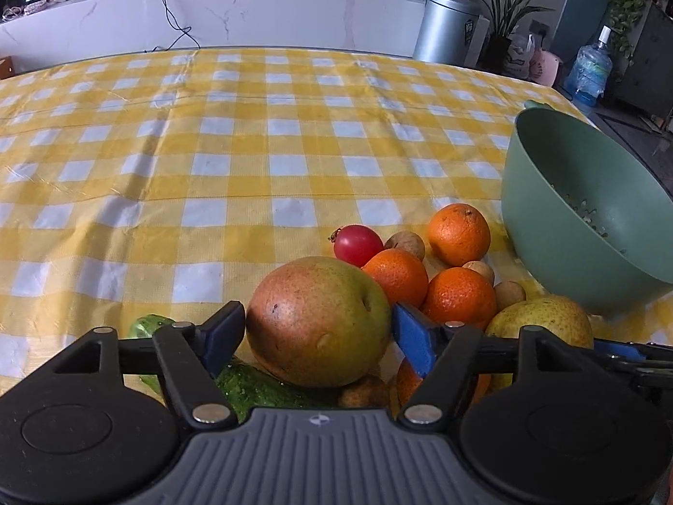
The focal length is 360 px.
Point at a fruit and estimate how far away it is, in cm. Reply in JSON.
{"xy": [318, 317], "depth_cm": 13.4}
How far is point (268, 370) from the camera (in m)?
0.15
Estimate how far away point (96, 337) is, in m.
0.08
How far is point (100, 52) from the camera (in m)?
1.34
